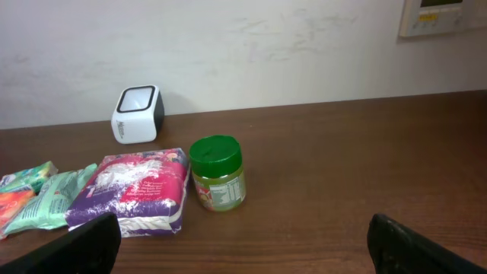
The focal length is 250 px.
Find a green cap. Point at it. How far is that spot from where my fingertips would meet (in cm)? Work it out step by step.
Where the fingertips would meet: at (240, 226), depth ≈ 9.5 cm
Green cap: at (215, 153), depth ≈ 30.5 cm
Forward = object depth − fingertip depth = 30.5 − 9.5 = 21.0 cm
Right of the fingertips ≈ -3.1 cm
Down from the fingertips ≈ -1.4 cm
Distance = √(forward² + right² + down²) = √(21.0² + (-3.1)² + (-1.4)²) = 21.3 cm
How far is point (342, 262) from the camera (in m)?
0.26
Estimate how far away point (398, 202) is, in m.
0.32
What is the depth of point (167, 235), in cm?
30.8
